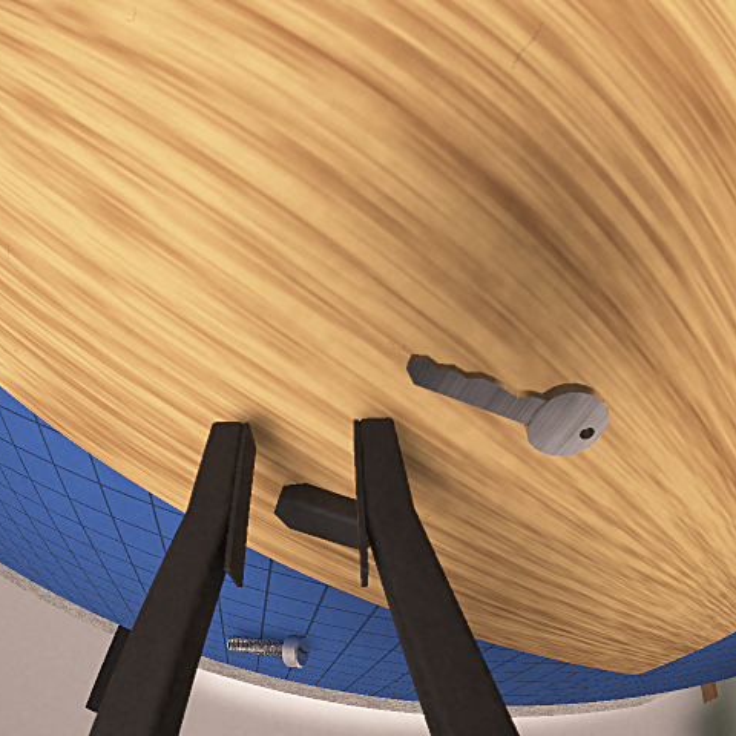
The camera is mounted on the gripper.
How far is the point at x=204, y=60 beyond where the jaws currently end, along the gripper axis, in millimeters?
19 mm along the approach axis.
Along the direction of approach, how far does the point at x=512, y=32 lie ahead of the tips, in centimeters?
1.0 cm ahead.
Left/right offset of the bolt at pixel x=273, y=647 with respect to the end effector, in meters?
For the bolt at pixel x=273, y=647: 0.034 m to the left.
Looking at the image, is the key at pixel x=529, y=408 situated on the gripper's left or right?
Right for the key at pixel x=529, y=408.
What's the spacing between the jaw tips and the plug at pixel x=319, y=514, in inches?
It measures 1.1 in.
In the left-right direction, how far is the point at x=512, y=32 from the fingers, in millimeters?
39 mm to the right.
